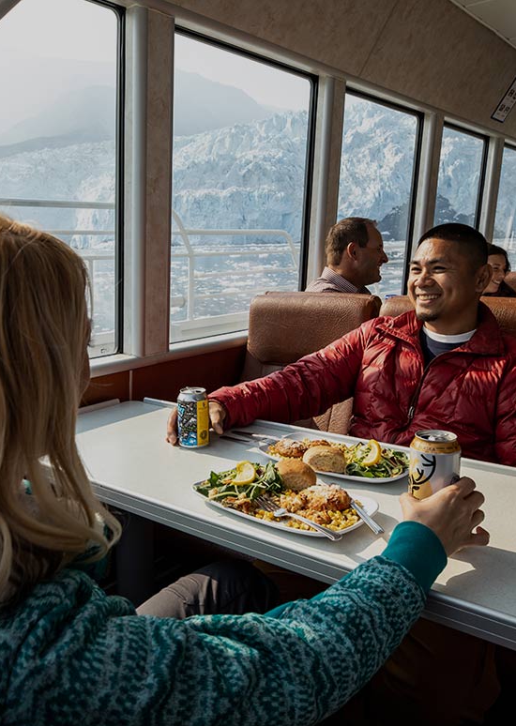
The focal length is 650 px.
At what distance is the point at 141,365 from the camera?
281 centimetres

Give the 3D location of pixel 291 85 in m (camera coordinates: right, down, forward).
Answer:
(0.19, -1.59, 3.71)

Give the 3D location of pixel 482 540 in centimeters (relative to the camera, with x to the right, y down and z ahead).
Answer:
(44, 35, 128)

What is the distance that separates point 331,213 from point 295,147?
46 cm

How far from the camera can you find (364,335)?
2.41 meters

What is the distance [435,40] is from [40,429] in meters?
4.30

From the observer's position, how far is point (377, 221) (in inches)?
200

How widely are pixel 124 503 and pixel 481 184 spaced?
5611 millimetres

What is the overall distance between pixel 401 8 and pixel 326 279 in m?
1.67

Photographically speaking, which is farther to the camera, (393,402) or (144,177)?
(144,177)

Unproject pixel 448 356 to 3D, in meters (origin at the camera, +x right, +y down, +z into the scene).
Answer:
(0.63, -0.02, 2.13)

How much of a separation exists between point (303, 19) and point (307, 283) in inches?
57.9

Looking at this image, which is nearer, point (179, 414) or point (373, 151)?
point (179, 414)

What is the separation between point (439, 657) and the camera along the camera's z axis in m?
1.60

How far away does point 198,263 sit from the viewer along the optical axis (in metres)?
5.65

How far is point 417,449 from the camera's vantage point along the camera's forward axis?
133 cm

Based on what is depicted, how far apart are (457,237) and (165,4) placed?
1503mm

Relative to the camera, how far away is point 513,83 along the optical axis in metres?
5.43

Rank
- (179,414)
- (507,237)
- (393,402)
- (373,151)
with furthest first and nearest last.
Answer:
(507,237) → (373,151) → (393,402) → (179,414)

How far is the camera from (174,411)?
6.36ft

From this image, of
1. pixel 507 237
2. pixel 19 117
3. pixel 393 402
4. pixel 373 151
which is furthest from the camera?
pixel 507 237

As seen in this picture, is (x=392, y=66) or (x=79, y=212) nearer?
(x=392, y=66)

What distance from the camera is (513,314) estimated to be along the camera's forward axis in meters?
2.43
